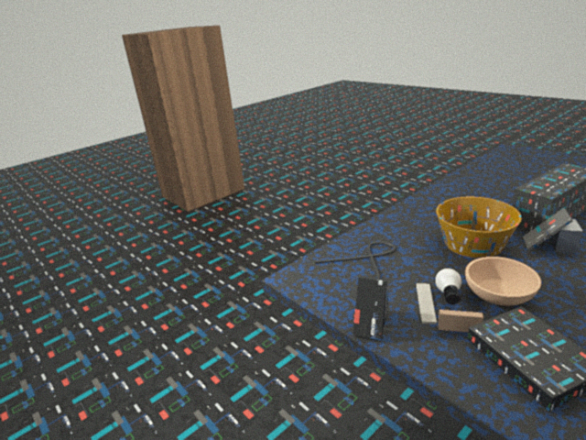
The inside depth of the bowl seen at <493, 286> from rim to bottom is 3.5 centimeters.
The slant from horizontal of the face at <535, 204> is 90°.
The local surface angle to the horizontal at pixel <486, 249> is 72°.
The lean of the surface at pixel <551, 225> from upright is 42°.
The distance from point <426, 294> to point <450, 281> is 5.3 centimeters.
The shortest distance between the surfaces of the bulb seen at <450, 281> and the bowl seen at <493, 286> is 0.9 centimeters.
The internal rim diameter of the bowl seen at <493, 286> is 11.3 centimeters.
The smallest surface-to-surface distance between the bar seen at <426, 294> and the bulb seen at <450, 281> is 1.4 centimeters.
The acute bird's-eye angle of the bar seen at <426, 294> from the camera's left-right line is 80°.
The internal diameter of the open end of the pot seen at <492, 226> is 16.1 centimeters.
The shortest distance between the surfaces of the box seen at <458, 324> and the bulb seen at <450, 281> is 4.5 centimeters.
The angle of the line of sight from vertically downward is 63°.
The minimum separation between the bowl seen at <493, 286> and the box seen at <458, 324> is 4.8 centimeters.
